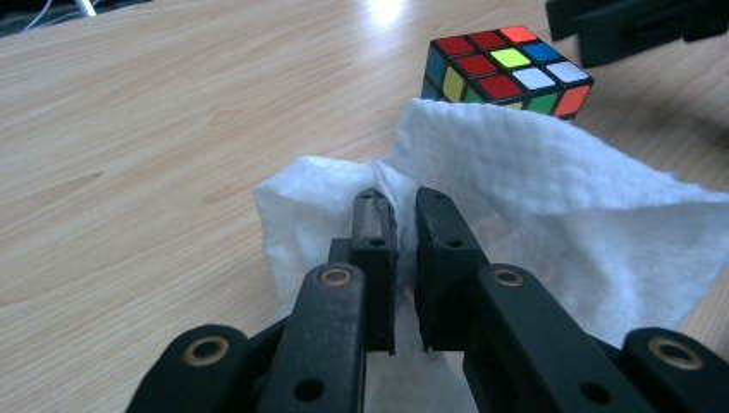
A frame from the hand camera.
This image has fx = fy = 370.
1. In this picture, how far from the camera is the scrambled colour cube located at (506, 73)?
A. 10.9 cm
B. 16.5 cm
B
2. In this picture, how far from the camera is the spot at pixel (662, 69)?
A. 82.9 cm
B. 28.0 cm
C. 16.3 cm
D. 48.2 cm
B
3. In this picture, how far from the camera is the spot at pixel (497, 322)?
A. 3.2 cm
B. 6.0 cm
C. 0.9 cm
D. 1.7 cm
B
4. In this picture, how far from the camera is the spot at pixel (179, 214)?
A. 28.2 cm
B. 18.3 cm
B
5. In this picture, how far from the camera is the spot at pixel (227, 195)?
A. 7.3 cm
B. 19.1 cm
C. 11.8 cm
B
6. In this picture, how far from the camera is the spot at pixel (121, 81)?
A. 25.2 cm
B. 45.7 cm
A
